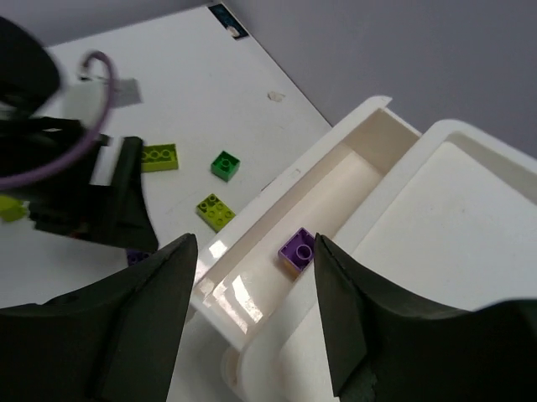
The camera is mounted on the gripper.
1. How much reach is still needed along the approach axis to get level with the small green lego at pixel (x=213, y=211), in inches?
7.8
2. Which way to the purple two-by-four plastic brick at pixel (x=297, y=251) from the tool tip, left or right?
right
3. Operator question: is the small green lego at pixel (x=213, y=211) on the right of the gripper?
no
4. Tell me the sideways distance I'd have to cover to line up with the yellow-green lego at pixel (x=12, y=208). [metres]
0.314 left
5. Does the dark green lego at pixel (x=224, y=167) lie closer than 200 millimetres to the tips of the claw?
no
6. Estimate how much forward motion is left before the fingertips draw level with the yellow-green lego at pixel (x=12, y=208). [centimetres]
16.8
